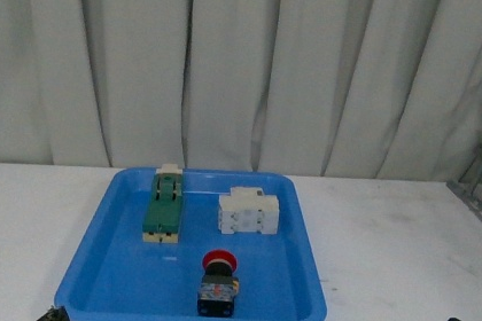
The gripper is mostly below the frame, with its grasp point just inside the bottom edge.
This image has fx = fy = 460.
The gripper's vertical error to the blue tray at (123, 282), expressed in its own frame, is 0.250 m down.
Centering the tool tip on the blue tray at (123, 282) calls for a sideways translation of 0.101 m left.
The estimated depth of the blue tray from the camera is 0.513 m.
